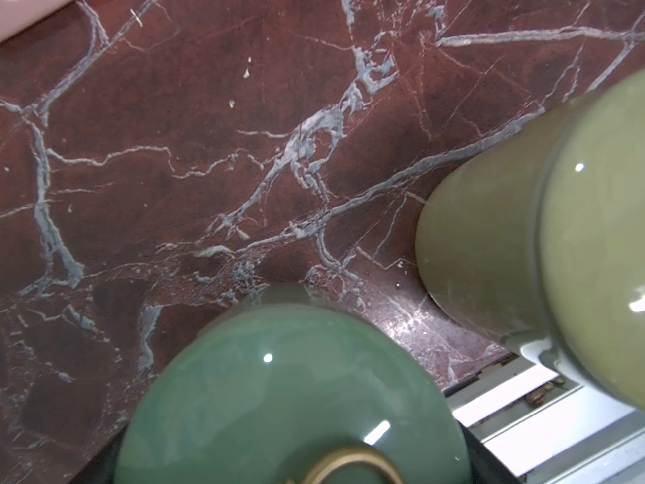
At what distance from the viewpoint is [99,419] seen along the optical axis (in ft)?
0.488

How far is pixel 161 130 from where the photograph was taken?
0.154 metres

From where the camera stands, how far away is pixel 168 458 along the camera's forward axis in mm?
62

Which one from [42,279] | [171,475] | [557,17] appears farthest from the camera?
[557,17]

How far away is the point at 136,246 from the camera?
152mm

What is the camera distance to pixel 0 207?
0.146 metres

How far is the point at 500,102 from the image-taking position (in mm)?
170

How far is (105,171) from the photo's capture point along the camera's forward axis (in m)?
0.151

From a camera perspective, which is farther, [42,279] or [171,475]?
[42,279]

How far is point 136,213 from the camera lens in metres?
0.152

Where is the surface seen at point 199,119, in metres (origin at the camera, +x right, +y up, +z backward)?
(-0.060, 0.056, -0.156)

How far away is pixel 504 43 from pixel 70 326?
246 millimetres

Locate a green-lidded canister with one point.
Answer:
(280, 421)

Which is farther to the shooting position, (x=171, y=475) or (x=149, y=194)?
(x=149, y=194)

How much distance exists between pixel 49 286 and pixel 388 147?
17.5 cm

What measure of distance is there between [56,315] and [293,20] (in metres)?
0.176

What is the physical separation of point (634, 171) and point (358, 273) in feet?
0.335

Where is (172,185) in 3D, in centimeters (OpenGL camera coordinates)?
(-7.3, 2.6, -15.4)
